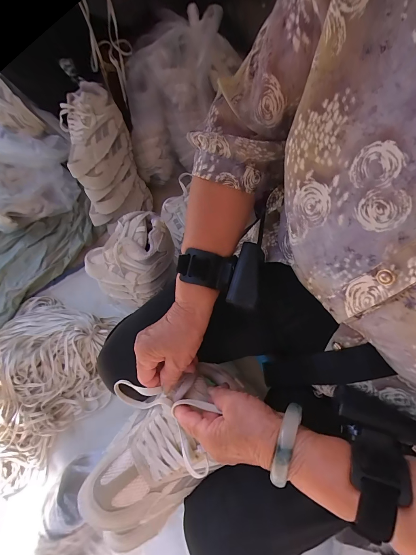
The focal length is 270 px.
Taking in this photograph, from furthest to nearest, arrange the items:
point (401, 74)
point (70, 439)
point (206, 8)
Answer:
point (206, 8)
point (70, 439)
point (401, 74)

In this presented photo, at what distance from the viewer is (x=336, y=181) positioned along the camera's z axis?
0.19 metres

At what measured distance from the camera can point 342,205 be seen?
188 mm

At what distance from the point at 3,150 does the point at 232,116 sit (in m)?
0.94

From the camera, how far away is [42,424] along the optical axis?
68.3cm

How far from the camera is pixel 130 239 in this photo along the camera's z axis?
1.661 feet

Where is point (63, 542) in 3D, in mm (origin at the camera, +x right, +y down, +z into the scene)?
(-275, 504, 511)

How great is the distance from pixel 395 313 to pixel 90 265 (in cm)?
56.3

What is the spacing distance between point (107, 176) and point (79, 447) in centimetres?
71.5

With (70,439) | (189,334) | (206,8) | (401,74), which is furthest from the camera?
(206,8)

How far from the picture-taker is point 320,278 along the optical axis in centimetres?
20.8

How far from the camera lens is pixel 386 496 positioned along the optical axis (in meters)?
0.18

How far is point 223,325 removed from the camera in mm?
353

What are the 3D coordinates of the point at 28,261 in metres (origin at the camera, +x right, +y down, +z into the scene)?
(-0.586, -0.051, 0.874)

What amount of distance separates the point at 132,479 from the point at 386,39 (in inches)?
16.73

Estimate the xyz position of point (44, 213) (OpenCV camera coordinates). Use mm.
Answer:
(-547, -214, 895)

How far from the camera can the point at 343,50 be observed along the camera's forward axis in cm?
15.5

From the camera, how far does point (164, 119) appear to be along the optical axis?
2.842ft

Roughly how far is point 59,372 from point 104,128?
2.122 ft

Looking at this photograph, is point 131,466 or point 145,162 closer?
point 131,466

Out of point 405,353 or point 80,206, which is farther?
point 80,206

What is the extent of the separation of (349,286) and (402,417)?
0.15 meters
